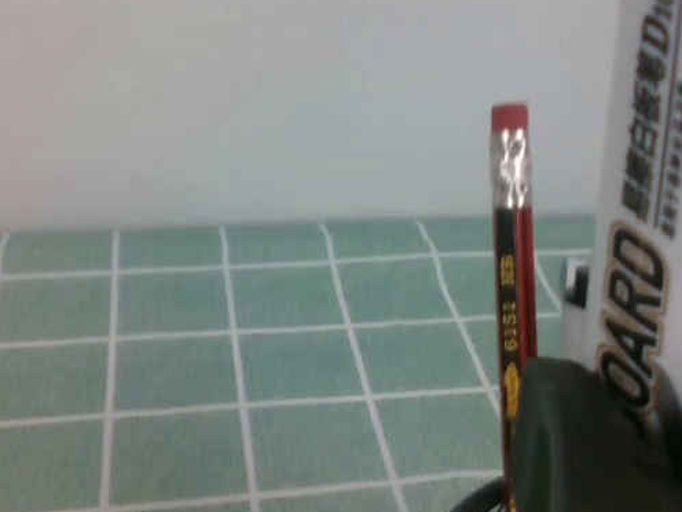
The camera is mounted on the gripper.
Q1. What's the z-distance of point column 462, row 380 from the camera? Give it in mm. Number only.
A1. 377

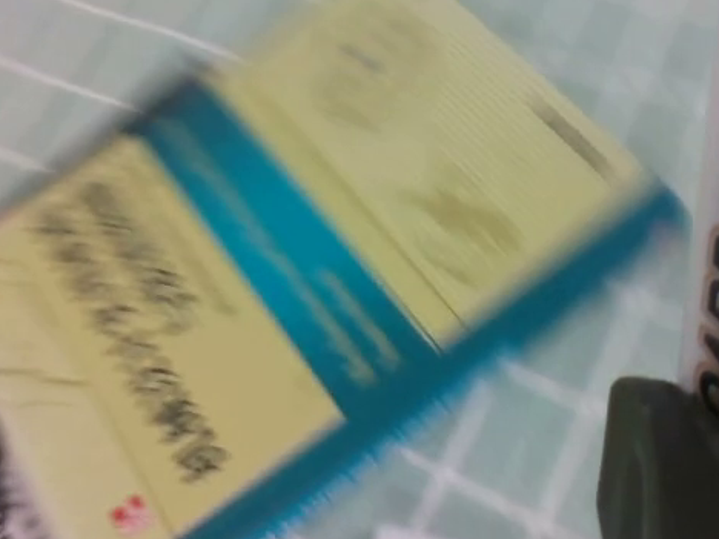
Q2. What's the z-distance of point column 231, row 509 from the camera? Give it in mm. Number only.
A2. 385

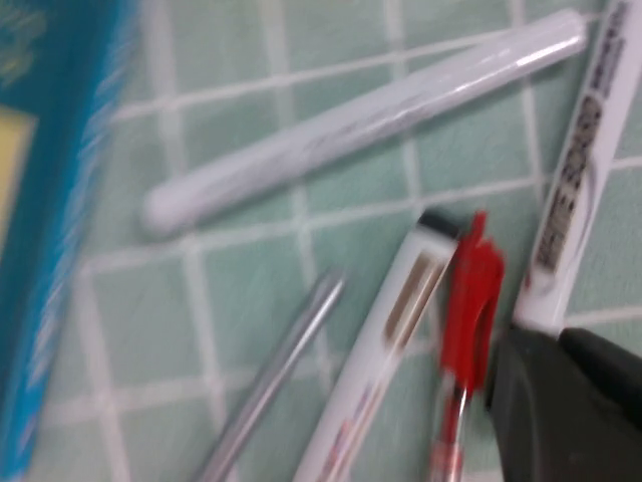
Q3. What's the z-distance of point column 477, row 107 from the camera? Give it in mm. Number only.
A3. 209

